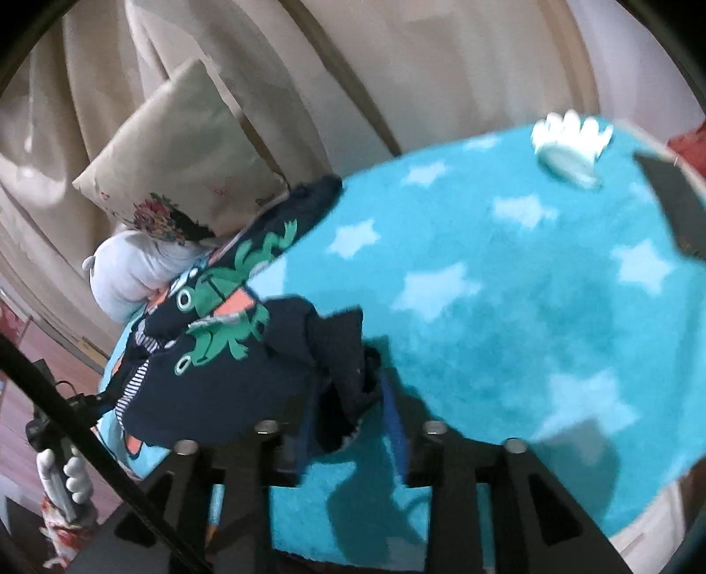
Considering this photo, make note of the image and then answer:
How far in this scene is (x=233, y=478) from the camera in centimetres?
5.5

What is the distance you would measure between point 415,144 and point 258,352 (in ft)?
1.063

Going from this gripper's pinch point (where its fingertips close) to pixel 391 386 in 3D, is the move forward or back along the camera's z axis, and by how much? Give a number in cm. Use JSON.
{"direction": "back", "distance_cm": 2.5}

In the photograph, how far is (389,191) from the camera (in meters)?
0.267

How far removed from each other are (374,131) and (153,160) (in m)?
0.306

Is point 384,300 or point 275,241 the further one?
point 275,241

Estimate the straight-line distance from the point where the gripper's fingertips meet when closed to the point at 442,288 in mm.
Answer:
82

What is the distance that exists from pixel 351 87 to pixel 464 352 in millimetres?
335

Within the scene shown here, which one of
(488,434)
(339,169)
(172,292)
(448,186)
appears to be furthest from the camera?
(172,292)

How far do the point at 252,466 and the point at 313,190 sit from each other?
12.83 inches

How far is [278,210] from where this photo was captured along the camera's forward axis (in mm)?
346

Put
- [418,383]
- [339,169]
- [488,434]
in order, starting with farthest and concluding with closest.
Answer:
[339,169] > [418,383] > [488,434]

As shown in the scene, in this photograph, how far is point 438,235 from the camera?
194 mm

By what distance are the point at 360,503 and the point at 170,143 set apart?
1.345 feet

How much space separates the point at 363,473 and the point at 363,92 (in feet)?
1.274

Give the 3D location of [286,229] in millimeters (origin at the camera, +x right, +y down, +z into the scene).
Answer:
(-70, -85, 301)

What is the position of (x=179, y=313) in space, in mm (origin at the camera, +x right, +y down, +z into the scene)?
(-212, 14, 298)

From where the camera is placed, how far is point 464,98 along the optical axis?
0.253 m

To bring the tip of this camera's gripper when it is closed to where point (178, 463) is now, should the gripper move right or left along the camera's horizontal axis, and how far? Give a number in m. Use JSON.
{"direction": "left", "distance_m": 0.049}

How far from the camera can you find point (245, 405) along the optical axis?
6.68 inches

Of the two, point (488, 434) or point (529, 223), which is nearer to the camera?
point (488, 434)

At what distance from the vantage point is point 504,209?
17.6 centimetres

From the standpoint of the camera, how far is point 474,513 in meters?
0.044

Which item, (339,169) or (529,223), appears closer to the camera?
(529,223)

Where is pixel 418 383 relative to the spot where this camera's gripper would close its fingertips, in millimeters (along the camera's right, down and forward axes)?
(37, 5, 6)

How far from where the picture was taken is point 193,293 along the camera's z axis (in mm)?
303

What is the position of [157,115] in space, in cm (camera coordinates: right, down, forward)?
(-23.5, -23.3, 21.4)
